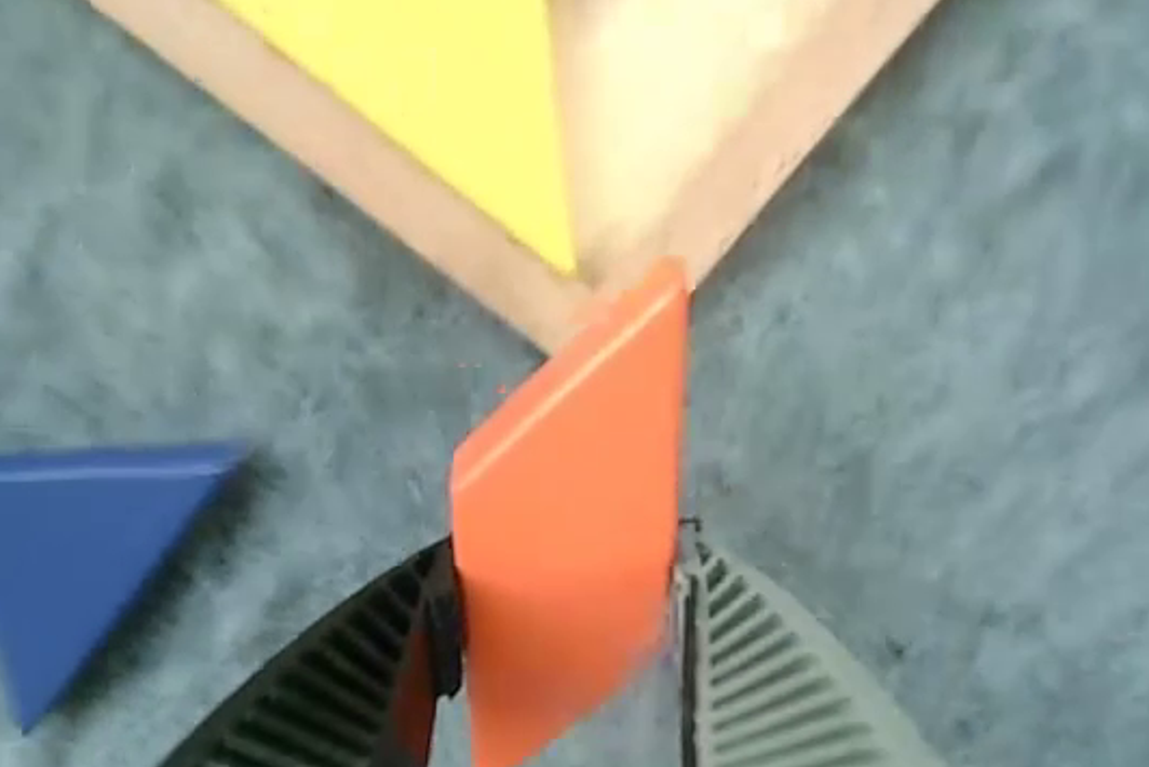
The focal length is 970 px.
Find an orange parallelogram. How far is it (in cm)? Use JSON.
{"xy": [566, 480], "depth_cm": 11.7}
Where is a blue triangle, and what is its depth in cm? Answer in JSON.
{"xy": [68, 534], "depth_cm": 14.9}
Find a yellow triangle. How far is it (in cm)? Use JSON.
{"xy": [413, 11], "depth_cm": 11.8}
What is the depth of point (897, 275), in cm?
13.4
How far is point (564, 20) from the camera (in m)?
0.124
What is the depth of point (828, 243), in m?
0.133
